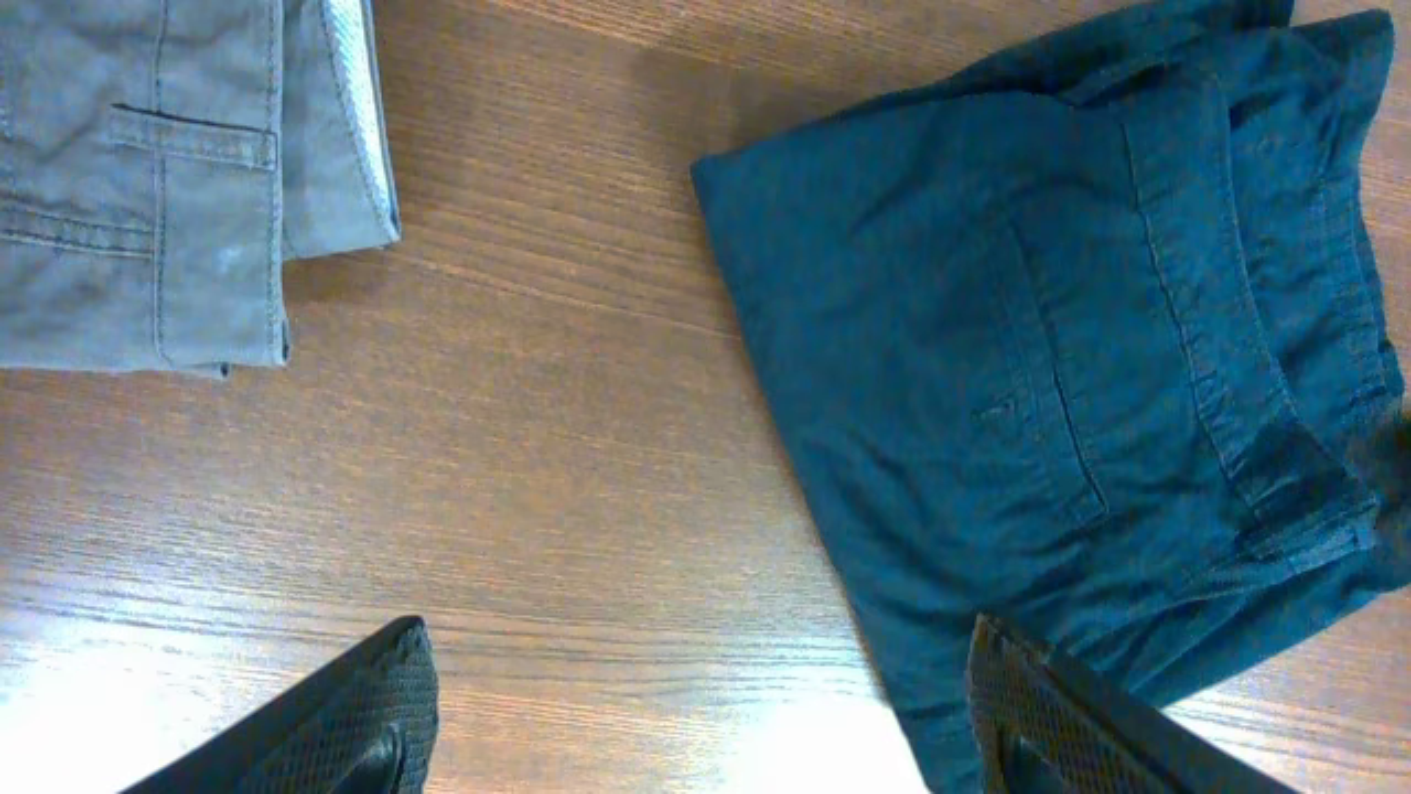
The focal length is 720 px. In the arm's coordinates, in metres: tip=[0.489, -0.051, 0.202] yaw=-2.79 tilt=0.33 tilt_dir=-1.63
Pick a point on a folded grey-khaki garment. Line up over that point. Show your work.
Folded grey-khaki garment: at (153, 179)
Spot straight below the gripper: (638, 399)
Gap right in the image ≈ -0.156 m
Gap up in the image ≈ 0.080 m
Image right, in the arm's axes = (cos(yaw), sin(yaw)) = (cos(-2.79), sin(-2.79)) = (-0.939, -0.344)
Image up, in the arm's axes = (-sin(yaw), cos(yaw)) = (0.344, -0.939)
Move = gap right × image right + gap up × image up = -0.156 × (-0.939, -0.344) + 0.080 × (0.344, -0.939) = (0.174, -0.021) m
Goal = tip + move = (0.489, -0.051) + (0.174, -0.021) = (0.663, -0.072) m
Length of the move = √(0.174² + (-0.021)²) = 0.175 m
Already lined up (within 0.02 m)? 0.175 ≥ 0.02, so no
